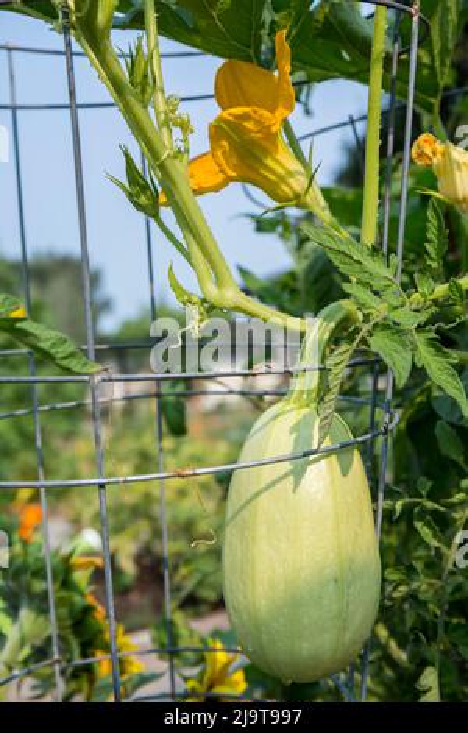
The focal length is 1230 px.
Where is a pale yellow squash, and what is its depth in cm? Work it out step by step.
Location: (301, 551)
Edges: (295, 407), (304, 679)
Apparent span = sqrt((304 - 295)**2 + (679 - 407)**2) = 272 px
Real span ~ 20.3 cm
Distance from the camera = focal length * real span / apparent span = 1230 * 20.3 / 272 = 91.8 cm
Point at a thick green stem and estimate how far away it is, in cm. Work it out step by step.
Location: (178, 191)
Edges: (81, 28), (281, 325)
Apparent span = sqrt((281 - 81)**2 + (325 - 28)**2) = 358 px
Real span ~ 27.2 cm
Distance from the camera = focal length * real span / apparent span = 1230 * 27.2 / 358 = 93.5 cm
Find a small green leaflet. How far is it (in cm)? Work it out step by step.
Location: (356, 261)
Edges: (304, 223), (401, 298)
Apparent span = sqrt((401 - 304)**2 + (298 - 223)**2) = 123 px
Real span ~ 9.0 cm
Distance from the camera = focal length * real span / apparent span = 1230 * 9.0 / 123 = 90.0 cm
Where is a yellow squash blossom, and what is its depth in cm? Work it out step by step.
Location: (255, 136)
Edges: (244, 61), (273, 200)
Apparent span = sqrt((273 - 244)**2 + (200 - 61)**2) = 142 px
Real span ~ 11.2 cm
Distance from the camera = focal length * real span / apparent span = 1230 * 11.2 / 142 = 97.0 cm
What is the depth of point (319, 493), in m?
0.91
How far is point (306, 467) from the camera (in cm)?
91.7
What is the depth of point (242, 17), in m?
1.00
